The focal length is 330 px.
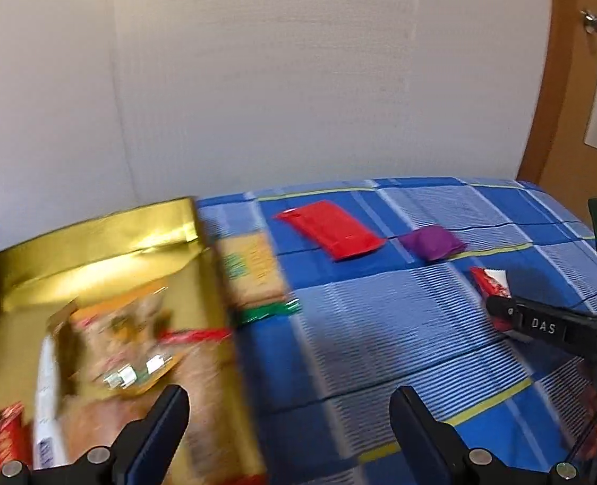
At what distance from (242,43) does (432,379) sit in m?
0.408

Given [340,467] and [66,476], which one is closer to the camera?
[66,476]

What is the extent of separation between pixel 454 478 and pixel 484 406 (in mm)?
176

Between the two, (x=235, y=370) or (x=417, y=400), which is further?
(x=235, y=370)

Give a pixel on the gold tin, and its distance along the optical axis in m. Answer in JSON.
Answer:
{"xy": [78, 248], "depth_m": 0.287}

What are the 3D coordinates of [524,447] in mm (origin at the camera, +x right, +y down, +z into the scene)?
(167, 137, 157)

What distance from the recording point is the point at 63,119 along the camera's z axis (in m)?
0.313

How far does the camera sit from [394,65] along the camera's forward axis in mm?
420

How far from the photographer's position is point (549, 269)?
33.0 cm

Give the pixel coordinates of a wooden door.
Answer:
[582, 88]

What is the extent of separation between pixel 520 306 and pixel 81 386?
31.5 centimetres

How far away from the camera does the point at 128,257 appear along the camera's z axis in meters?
0.310

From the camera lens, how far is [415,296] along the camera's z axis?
0.280 m

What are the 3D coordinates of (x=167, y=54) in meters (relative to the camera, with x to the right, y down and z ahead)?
(-0.151, -0.233, 0.324)

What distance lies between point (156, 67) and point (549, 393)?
52.4cm

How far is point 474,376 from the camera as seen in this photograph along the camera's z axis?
0.210 meters

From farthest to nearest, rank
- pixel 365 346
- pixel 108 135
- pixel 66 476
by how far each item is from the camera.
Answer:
pixel 108 135 > pixel 365 346 > pixel 66 476

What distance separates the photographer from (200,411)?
157mm

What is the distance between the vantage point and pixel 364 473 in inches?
6.12
